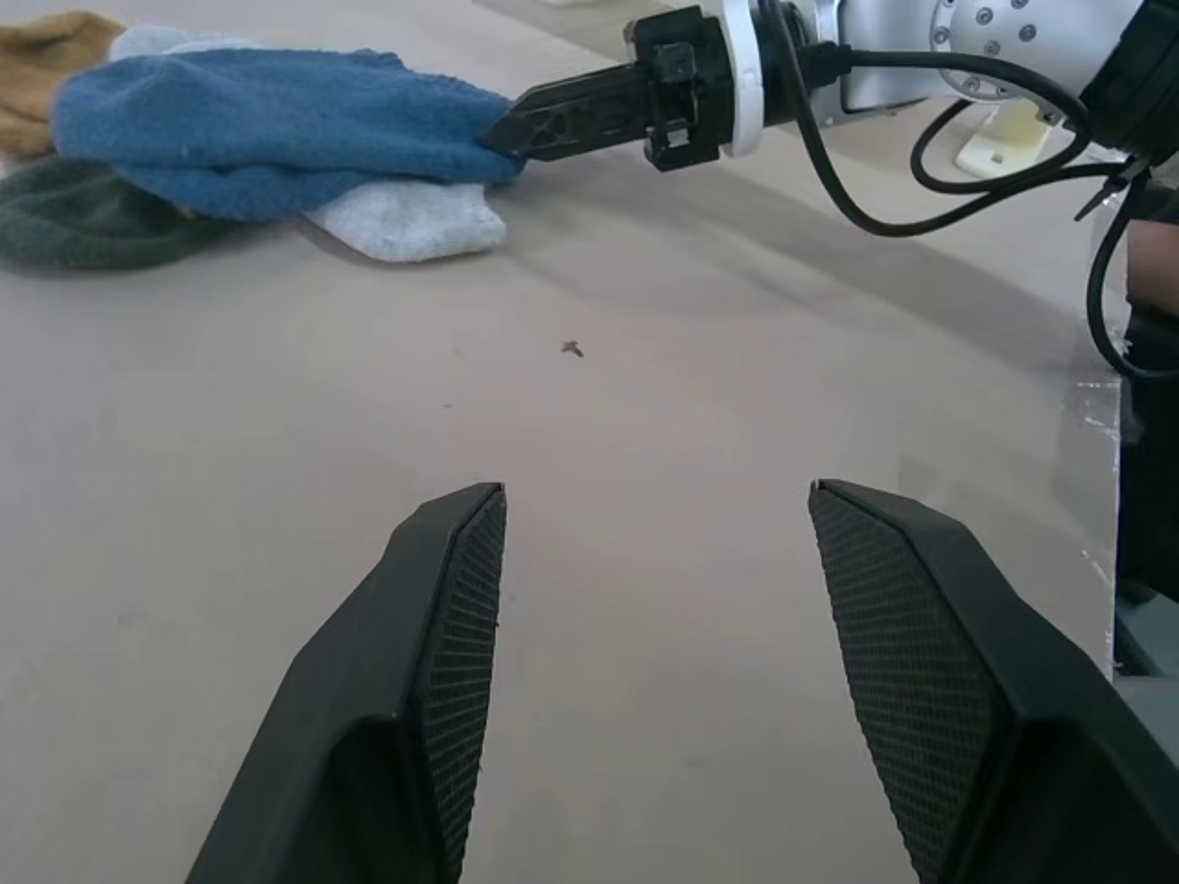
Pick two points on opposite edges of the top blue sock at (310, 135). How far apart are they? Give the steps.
Physical size ≈ 15.1 cm
Opposite edges: (54, 135), (479, 135)
Apparent size = 479 − 54 = 425 px
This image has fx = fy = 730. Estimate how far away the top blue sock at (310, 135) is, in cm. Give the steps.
Depth = focal length × physical size / apparent size = 730 × 15.1 / 425 = 25.9 cm
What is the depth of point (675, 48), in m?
0.279
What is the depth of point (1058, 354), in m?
0.299
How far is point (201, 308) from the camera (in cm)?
23.1
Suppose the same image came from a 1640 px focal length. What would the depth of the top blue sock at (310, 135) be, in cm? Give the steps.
Depth = focal length × physical size / apparent size = 1640 × 15.1 / 425 = 58.3 cm
